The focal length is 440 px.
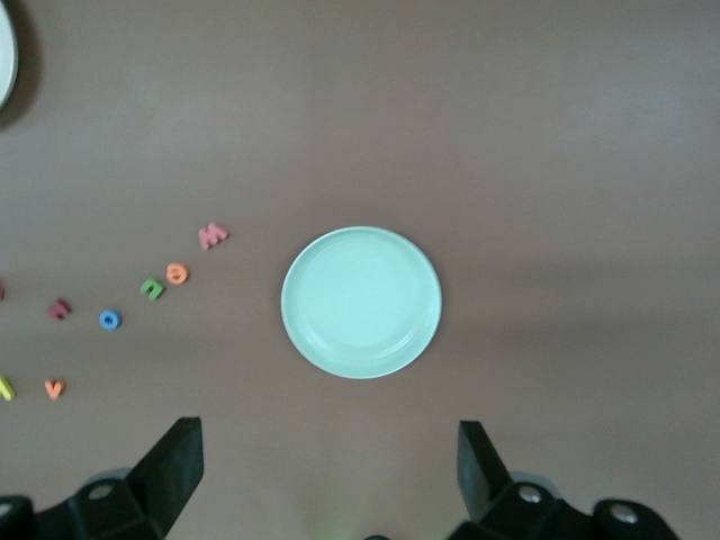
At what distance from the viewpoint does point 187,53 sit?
0.504 meters

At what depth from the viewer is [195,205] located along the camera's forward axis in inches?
21.42

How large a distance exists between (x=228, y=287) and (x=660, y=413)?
0.604 m

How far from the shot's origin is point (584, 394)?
1.909 ft

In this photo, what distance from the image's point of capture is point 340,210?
540mm

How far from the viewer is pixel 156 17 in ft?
1.630

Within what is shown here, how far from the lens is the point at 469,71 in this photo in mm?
498

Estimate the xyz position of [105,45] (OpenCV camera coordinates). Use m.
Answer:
(-0.302, -0.265, 0.505)

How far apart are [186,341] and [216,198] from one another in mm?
199

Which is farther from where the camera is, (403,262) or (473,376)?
(473,376)

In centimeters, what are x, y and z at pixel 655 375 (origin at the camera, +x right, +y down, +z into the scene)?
(38.8, 13.7, 57.2)

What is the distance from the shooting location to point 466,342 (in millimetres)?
572

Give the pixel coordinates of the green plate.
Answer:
(361, 303)

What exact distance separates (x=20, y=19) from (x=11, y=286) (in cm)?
32.9

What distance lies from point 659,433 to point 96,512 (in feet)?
2.297

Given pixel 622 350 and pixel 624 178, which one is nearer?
pixel 624 178

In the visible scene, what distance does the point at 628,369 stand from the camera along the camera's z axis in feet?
1.877

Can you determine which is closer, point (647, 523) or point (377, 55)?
point (647, 523)
